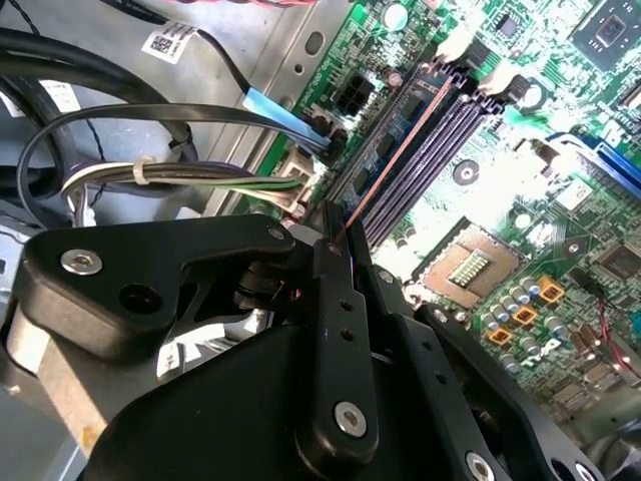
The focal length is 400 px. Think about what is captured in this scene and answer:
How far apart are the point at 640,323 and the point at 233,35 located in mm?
261

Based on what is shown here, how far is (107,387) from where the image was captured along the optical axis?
0.063 m

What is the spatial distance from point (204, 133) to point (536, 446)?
0.166 meters

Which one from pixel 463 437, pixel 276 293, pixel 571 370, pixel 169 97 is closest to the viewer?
pixel 463 437

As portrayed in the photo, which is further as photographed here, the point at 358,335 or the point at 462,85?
the point at 462,85

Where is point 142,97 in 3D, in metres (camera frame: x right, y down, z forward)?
(-0.062, -0.050, 0.138)

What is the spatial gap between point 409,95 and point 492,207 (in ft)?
0.232

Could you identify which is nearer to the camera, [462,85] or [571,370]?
[462,85]

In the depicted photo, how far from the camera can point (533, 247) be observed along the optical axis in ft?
0.656

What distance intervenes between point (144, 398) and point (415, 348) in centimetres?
5.6

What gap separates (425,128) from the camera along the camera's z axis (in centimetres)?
16.2

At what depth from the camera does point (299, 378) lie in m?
0.075

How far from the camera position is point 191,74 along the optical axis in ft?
0.551

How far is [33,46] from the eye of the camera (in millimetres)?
112

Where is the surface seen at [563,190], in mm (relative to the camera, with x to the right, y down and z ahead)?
(114, -23, 184)

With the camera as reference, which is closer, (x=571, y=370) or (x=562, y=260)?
(x=562, y=260)

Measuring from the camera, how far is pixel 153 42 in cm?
14.3

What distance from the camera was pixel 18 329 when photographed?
0.069 metres

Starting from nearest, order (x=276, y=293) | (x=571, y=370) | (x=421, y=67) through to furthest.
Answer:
(x=276, y=293) < (x=421, y=67) < (x=571, y=370)

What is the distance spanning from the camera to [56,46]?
0.117 m

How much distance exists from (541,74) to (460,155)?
0.043 m

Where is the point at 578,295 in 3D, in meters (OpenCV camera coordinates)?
(0.143, 0.031, 0.217)

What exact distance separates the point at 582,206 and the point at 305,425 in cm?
18.7
